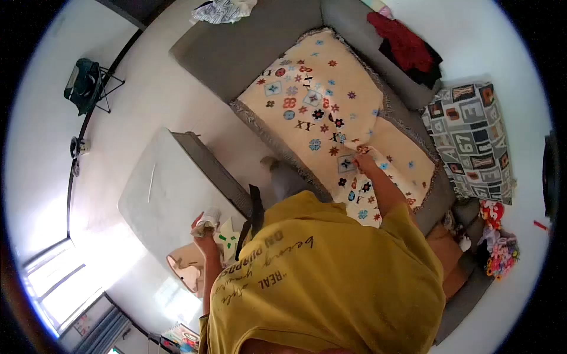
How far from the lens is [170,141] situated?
2.612 ft

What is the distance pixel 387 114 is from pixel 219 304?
995 millimetres

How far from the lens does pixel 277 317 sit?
16.5 centimetres

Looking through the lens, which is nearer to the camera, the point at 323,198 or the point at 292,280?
the point at 292,280

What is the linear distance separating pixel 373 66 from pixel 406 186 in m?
0.68

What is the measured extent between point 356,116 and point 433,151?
1.921ft

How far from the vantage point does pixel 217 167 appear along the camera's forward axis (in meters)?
1.06

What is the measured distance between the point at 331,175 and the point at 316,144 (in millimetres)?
160

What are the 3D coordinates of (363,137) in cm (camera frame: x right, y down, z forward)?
(36.2, -17.5, 73.2)

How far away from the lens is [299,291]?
181 mm

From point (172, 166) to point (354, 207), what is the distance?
3.109ft

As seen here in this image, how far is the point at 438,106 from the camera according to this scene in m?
0.66

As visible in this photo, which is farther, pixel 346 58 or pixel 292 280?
pixel 346 58

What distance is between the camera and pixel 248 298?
206 millimetres

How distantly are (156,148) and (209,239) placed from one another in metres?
0.66

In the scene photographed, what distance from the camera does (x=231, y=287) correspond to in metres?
0.23

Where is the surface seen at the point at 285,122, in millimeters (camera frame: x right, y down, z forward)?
(19, -262, 849)

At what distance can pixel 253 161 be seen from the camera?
125.8 centimetres

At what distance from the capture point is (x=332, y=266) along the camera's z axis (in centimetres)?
18.9

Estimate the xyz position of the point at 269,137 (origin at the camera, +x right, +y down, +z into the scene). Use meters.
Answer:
(-0.058, -0.195, 0.867)
